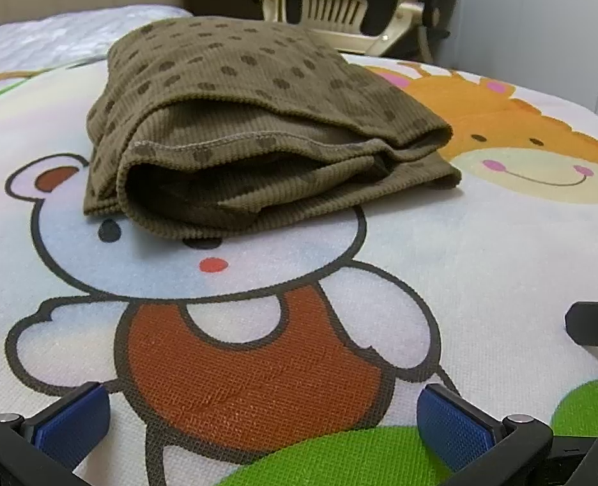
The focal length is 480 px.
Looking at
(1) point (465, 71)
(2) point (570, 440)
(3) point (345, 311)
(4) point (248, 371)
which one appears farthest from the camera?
(1) point (465, 71)

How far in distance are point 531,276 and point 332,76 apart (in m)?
0.170

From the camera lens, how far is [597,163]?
13.44 inches

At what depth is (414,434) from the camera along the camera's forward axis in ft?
0.452

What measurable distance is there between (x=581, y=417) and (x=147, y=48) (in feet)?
1.023

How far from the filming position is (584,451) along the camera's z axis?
0.267 ft

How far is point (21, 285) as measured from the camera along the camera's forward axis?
18.0 centimetres

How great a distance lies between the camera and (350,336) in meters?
0.173

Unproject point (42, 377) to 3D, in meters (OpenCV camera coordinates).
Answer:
(-0.087, 0.045, 0.143)

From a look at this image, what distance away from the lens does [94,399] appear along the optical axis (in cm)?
11.8

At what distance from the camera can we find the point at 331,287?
195 mm

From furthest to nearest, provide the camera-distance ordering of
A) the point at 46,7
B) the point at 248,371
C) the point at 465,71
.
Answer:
the point at 465,71 → the point at 46,7 → the point at 248,371

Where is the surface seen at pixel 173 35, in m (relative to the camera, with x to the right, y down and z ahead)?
(-0.082, -0.142, 0.296)

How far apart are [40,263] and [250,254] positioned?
0.317 ft

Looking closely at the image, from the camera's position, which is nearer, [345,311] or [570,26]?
[345,311]

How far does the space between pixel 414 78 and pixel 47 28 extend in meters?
0.929

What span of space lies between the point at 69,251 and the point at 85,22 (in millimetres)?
1002

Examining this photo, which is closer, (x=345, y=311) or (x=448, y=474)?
(x=448, y=474)

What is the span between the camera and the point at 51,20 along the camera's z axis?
3.543ft

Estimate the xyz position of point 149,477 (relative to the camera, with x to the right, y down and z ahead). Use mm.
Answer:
(-42, 66, 119)

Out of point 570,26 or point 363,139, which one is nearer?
point 363,139

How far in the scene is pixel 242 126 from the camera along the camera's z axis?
227mm

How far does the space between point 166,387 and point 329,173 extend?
5.35 inches
